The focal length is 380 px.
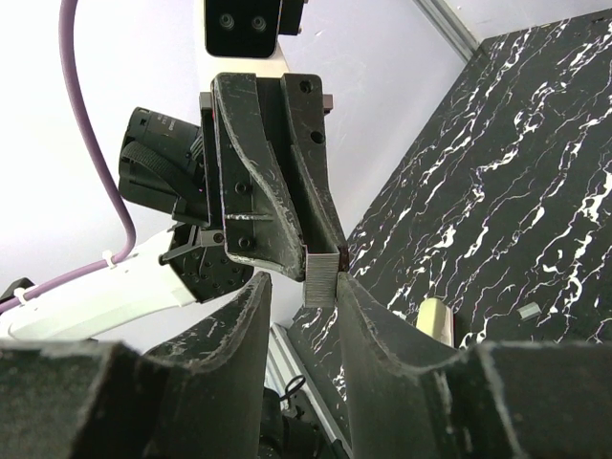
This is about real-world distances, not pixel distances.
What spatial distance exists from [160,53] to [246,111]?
1.764ft

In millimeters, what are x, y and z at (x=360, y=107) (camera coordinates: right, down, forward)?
(104, -256, 760)

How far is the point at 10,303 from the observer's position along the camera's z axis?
13.89 inches

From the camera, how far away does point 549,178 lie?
48.0cm

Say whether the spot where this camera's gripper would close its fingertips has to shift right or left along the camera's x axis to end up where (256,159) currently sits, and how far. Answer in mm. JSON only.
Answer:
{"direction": "left", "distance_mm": 23}

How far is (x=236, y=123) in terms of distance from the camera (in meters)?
0.186

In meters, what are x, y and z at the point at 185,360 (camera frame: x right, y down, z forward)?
(-0.022, 0.022, 0.066)

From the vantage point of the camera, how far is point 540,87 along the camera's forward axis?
573 mm

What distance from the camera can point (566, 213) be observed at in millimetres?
438

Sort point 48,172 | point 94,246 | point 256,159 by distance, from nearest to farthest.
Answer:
point 256,159 < point 48,172 < point 94,246

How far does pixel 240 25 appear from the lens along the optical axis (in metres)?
0.207

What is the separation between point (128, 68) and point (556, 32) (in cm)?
70.6

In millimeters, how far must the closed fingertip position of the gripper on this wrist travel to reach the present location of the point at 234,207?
71

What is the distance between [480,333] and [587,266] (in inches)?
5.33

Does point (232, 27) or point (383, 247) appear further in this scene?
point (383, 247)

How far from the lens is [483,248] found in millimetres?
507

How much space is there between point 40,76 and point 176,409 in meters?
0.717

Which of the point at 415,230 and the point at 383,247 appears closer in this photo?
the point at 415,230

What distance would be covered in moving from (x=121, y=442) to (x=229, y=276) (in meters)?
0.286

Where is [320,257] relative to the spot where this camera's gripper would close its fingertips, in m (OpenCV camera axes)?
(0.006, -0.010, -0.008)

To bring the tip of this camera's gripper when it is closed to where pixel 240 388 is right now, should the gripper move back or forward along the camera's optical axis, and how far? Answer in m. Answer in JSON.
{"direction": "back", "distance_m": 0.073}

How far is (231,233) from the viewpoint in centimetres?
19.9

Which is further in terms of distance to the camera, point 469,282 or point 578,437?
point 469,282

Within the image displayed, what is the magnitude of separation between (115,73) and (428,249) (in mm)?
582

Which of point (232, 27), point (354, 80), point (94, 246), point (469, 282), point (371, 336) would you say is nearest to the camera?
point (371, 336)

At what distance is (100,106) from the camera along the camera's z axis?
0.615 meters

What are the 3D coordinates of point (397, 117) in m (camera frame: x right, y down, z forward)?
(0.185, -0.246, 0.791)
